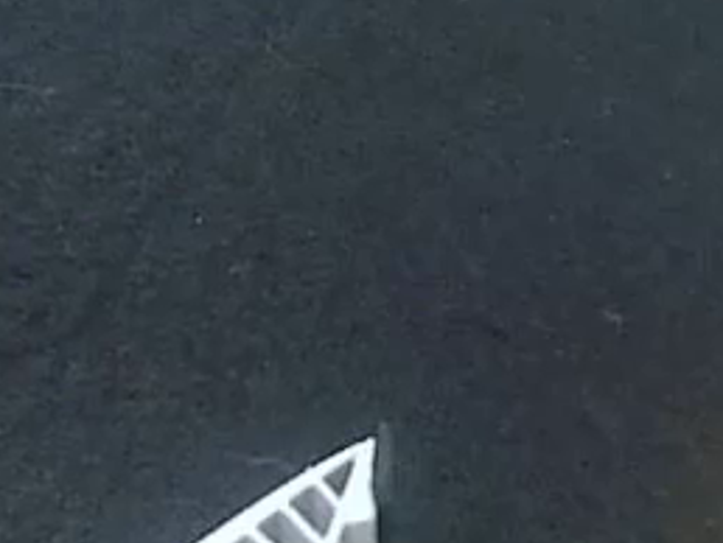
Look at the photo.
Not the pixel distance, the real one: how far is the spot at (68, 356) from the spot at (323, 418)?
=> around 53 mm
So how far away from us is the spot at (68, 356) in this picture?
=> around 270 mm
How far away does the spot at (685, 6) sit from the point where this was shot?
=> around 416 mm
